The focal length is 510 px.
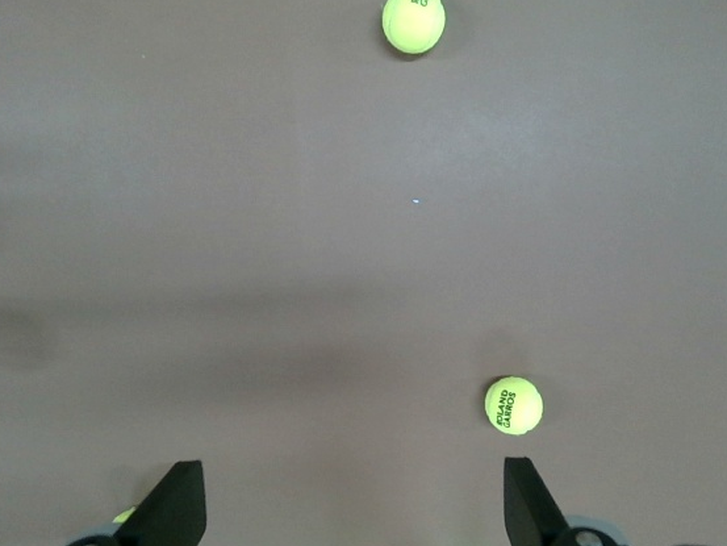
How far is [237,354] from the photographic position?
661 millimetres

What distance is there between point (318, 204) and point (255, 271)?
0.116 m

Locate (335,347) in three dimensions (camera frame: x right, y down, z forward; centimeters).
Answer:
(-3.5, 9.6, 65.1)

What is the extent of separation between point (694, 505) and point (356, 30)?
745mm

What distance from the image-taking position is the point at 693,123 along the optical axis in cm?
58.0

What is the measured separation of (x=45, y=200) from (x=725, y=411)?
2.964 ft

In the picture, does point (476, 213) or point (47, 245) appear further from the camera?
point (47, 245)

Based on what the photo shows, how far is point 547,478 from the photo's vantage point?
0.656m

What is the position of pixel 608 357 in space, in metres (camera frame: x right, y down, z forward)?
(0.310, 0.107, 0.627)

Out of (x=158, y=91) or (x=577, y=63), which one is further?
(x=158, y=91)

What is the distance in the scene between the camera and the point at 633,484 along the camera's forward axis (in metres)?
0.649

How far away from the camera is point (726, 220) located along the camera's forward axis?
592mm

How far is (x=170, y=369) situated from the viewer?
671 mm

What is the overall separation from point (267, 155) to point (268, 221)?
79 mm

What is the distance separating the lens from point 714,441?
0.633m

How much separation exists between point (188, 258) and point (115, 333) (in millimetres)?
142

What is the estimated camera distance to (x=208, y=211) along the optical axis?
0.637 m

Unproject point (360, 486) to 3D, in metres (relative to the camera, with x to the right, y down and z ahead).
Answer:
(-0.003, 0.285, 0.676)

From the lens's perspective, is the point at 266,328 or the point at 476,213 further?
the point at 266,328

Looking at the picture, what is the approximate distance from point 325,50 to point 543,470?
1.951 ft

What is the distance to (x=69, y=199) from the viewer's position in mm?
648
